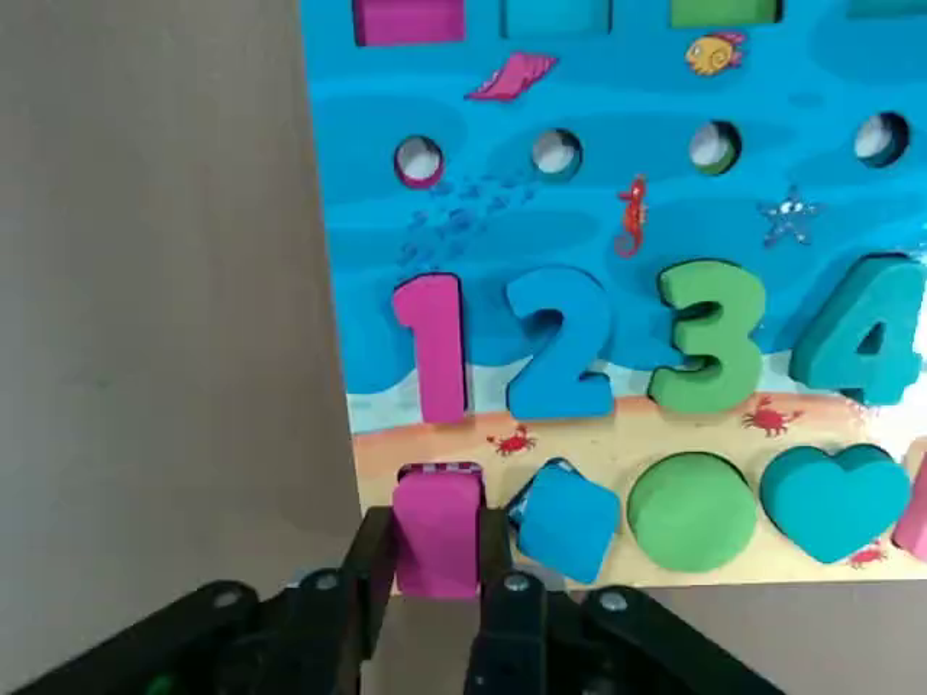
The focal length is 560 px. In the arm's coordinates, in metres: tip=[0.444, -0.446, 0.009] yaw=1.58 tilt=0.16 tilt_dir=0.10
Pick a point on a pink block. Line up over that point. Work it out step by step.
Pink block: at (436, 506)
Going straight down, the gripper lands at: (436, 537)
Error right in the picture ≈ 0.001 m
Error up in the picture ≈ 0.011 m
Picture right, in the arm's axes = (cos(yaw), sin(yaw)) = (cos(1.58), sin(1.58)) = (-0.009, 1.000)
Picture up, in the arm's axes = (-sin(yaw), cos(yaw)) = (-1.000, -0.009)
Move = error right * picture right + error up * picture up = 0.001 * (-0.009, 1.000) + 0.011 * (-1.000, -0.009) = (-0.011, 0.001) m
New position = tip + move = (0.444, -0.446) + (-0.011, 0.001) = (0.433, -0.445) m
Distance to move = sqrt((-0.011)^2 + 0.001^2) = 0.011 m
Lined up before the move (within 0.02 m)? 0.011 < 0.02, so yes
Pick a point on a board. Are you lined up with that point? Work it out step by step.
Board: at (626, 230)
Going straight down, the gripper lands at: (436, 537)
Error right in the picture ≈ 0.050 m
Error up in the picture ≈ 0.083 m
Picture right, in the arm's axes = (cos(yaw), sin(yaw)) = (cos(1.58), sin(1.58)) = (-0.009, 1.000)
Picture up, in the arm's axes = (-sin(yaw), cos(yaw)) = (-1.000, -0.009)
Move = error right * picture right + error up * picture up = 0.050 * (-0.009, 1.000) + 0.083 * (-1.000, -0.009) = (-0.083, 0.049) m
New position = tip + move = (0.444, -0.446) + (-0.083, 0.049) = (0.361, -0.397) m
Distance to move = sqrt((-0.083)^2 + 0.049^2) = 0.096 m
Lined up (within 0.02 m)? 0.096 >= 0.02, so no
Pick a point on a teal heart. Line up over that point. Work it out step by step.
Teal heart: at (832, 503)
Going straight down, the gripper lands at: (436, 537)
Error right in the picture ≈ 0.111 m
Error up in the picture ≈ 0.007 m
Picture right, in the arm's axes = (cos(yaw), sin(yaw)) = (cos(1.58), sin(1.58)) = (-0.009, 1.000)
Picture up, in the arm's axes = (-sin(yaw), cos(yaw)) = (-1.000, -0.009)
Move = error right * picture right + error up * picture up = 0.111 * (-0.009, 1.000) + 0.007 * (-1.000, -0.009) = (-0.008, 0.111) m
New position = tip + move = (0.444, -0.446) + (-0.008, 0.111) = (0.436, -0.335) m
Distance to move = sqrt((-0.008)^2 + 0.111^2) = 0.111 m
Lined up before the move (within 0.02 m)? 0.111 >= 0.02, so no
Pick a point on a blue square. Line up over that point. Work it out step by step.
Blue square: at (571, 517)
Going straight down, the gripper lands at: (436, 537)
Error right in the picture ≈ 0.038 m
Error up in the picture ≈ 0.004 m
Picture right, in the arm's axes = (cos(yaw), sin(yaw)) = (cos(1.58), sin(1.58)) = (-0.009, 1.000)
Picture up, in the arm's axes = (-sin(yaw), cos(yaw)) = (-1.000, -0.009)
Move = error right * picture right + error up * picture up = 0.038 * (-0.009, 1.000) + 0.004 * (-1.000, -0.009) = (-0.004, 0.038) m
New position = tip + move = (0.444, -0.446) + (-0.004, 0.038) = (0.440, -0.408) m
Distance to move = sqrt((-0.004)^2 + 0.038^2) = 0.038 m
Lined up before the move (within 0.02 m)? 0.038 >= 0.02, so no
